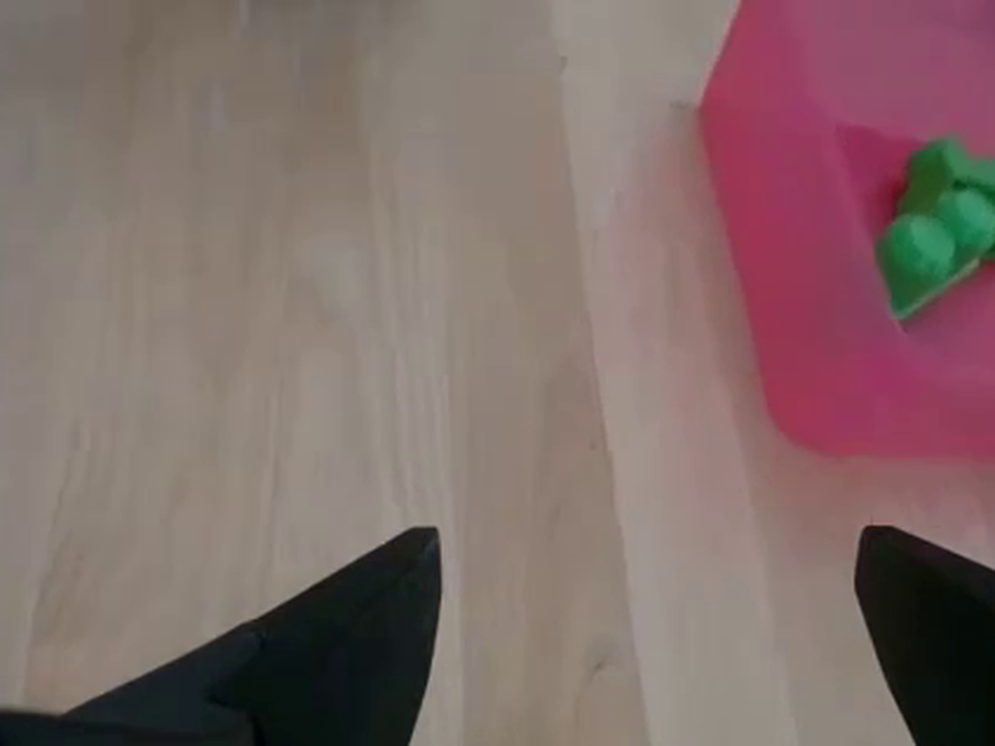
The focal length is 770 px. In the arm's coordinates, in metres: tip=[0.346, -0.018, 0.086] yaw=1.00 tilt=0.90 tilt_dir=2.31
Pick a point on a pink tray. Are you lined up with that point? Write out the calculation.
Pink tray: pixel (824, 125)
Spot straight below the gripper: (504, 673)
Gap right in the picture ≈ 0.074 m
Gap up in the picture ≈ 0.149 m
Picture right, in the arm's axes = (cos(yaw), sin(yaw)) = (cos(1.00), sin(1.00)) = (0.540, 0.841)
Picture up, in the arm's axes = (-sin(yaw), cos(yaw)) = (-0.841, 0.540)
Move = gap right × picture right + gap up × picture up = 0.074 × (0.540, 0.841) + 0.149 × (-0.841, 0.540) = (-0.085, 0.143) m
Target = tip + move = (0.346, -0.018) + (-0.085, 0.143) = (0.261, 0.125) m
Distance to move = √((-0.085)² + 0.143²) = 0.166 m
Lined up (within 0.02 m)? 0.166 ≥ 0.02, so no
